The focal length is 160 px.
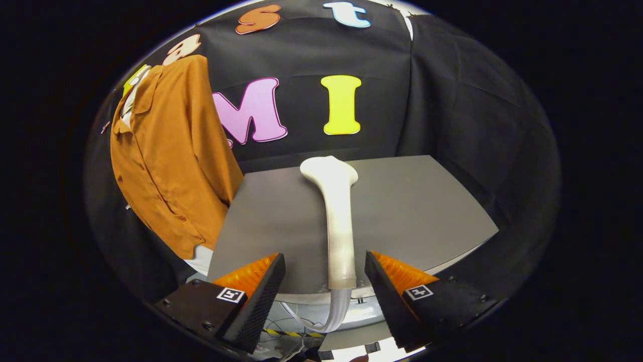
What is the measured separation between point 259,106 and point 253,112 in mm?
40

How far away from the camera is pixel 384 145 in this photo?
835mm

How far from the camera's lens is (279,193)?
1.103 feet

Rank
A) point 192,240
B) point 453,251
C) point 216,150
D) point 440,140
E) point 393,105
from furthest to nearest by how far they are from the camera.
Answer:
1. point 393,105
2. point 440,140
3. point 192,240
4. point 216,150
5. point 453,251

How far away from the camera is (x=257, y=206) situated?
30.8 centimetres

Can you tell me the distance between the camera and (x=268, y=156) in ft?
2.380

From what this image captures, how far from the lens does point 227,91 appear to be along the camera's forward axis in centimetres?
45.9

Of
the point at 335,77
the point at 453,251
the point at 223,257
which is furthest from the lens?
the point at 335,77

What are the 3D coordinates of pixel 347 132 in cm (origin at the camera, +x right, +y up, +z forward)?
(10.5, 30.1, 73.1)

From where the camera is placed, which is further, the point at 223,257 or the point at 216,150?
the point at 216,150

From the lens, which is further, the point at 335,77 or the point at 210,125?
the point at 335,77

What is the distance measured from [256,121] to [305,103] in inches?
8.73

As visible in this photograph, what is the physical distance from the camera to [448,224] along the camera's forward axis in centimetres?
22.7

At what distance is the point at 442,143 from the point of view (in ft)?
1.868

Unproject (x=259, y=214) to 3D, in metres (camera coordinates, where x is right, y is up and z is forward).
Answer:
(-0.124, -0.058, 0.289)

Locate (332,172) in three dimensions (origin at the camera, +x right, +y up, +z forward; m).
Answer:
(0.013, 0.032, 0.292)

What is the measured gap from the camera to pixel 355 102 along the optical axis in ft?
2.068

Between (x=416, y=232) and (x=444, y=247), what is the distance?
61 mm

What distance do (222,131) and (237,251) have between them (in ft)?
0.835

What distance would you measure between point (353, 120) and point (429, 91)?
1.394ft

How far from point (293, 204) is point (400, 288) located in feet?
0.837

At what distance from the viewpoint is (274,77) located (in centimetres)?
47.5
